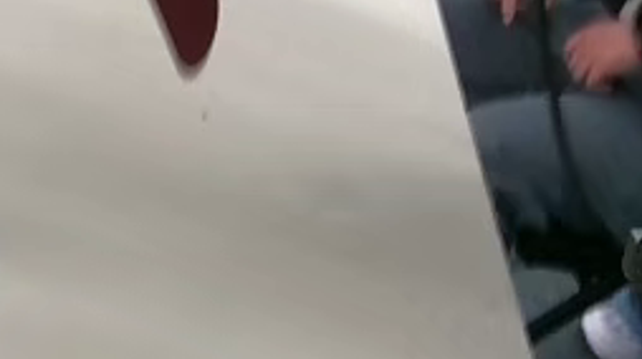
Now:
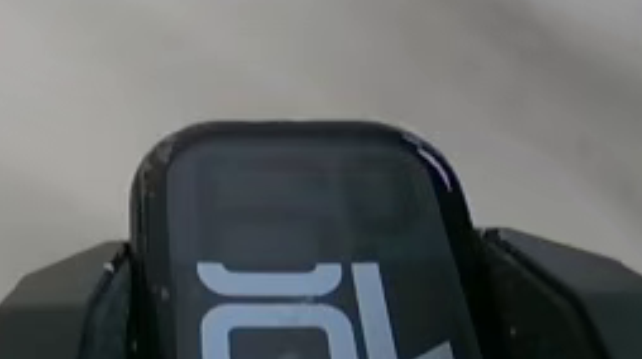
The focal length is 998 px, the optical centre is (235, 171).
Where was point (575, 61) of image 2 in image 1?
[381, 319]
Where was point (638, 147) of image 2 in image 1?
out of view
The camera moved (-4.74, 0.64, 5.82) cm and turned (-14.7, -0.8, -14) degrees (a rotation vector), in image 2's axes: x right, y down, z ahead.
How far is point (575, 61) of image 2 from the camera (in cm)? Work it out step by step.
In image 1: (381, 319)
Lens distortion: small
With the camera's turn undone = (381, 319) rotated by (14.7, 0.8, 14) degrees = (385, 97)
Parallax in x = 385 - 575 = -190 px
Pixels from centre = 385 - 235 = 150 px
Depth = (focal length · move right - pixels from centre · move ahead) / parallax = (998 · (-4.74) - 150 · 5.82) / (-190) = (-4730.52 - 873) / (-190) = -5603.52 / (-190) = 29.5 cm
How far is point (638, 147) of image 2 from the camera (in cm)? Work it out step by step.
In image 1: out of view, so can't triangulate
Depth ≈ 28.7 cm
